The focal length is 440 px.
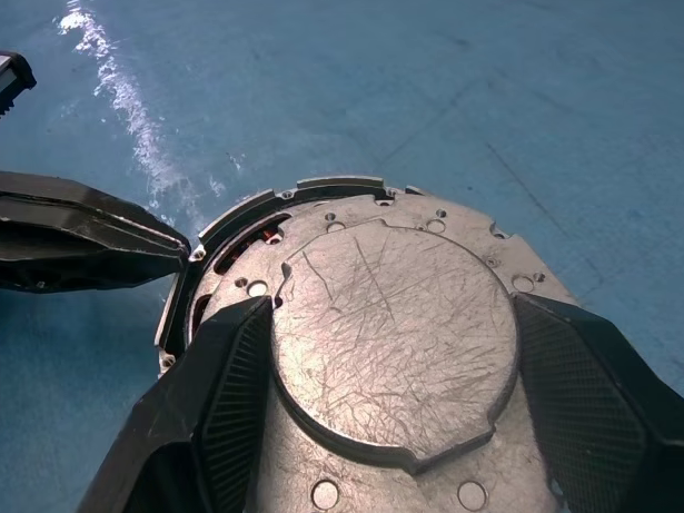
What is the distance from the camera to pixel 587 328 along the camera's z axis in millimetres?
77

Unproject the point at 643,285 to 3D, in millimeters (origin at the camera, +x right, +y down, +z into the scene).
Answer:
(108, 10, 156)

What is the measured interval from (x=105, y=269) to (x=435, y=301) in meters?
0.092

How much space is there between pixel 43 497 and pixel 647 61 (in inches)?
12.85

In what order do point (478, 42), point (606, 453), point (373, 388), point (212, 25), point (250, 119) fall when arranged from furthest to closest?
1. point (212, 25)
2. point (478, 42)
3. point (250, 119)
4. point (373, 388)
5. point (606, 453)

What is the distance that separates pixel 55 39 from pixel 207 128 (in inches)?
6.71

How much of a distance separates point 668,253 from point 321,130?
15.6 cm

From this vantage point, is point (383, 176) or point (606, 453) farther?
point (383, 176)

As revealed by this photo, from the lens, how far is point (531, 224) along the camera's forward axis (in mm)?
176

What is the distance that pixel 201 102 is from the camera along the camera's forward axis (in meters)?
0.240

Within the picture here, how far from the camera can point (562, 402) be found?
0.079 meters

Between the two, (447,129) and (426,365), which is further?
(447,129)

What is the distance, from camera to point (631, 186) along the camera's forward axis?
18.4 centimetres

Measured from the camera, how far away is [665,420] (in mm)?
60

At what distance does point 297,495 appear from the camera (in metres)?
0.081

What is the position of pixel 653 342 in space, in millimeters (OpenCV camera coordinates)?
(103, 28, 144)

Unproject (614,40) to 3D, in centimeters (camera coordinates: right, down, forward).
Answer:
(15.5, -12.3, 24.9)

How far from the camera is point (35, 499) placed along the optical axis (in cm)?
12.8

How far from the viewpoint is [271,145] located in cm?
21.5

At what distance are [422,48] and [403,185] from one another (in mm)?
112

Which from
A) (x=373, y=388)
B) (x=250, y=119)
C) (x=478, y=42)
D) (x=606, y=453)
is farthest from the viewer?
(x=478, y=42)
